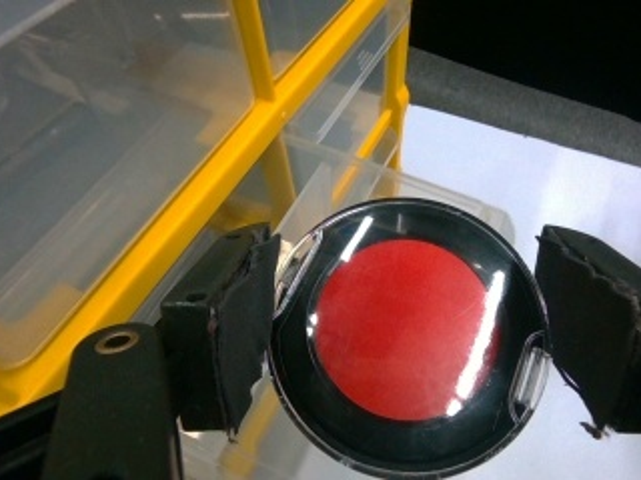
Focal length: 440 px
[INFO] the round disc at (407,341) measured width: 3 centimeters.
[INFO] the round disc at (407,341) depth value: 8 centimeters.
